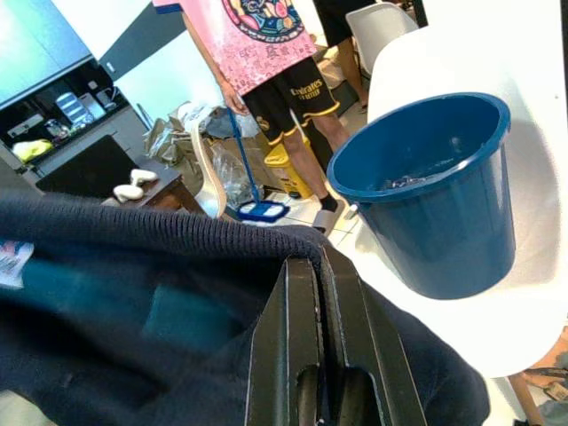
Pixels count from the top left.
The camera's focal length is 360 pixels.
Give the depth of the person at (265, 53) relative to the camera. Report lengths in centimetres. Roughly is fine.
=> 137
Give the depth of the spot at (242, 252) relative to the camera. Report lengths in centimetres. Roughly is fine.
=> 10
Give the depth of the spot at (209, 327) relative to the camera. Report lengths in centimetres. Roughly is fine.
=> 13
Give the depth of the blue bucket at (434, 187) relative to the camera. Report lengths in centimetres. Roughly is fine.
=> 51
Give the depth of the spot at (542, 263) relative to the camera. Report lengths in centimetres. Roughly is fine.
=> 59
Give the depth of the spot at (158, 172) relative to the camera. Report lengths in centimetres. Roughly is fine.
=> 120
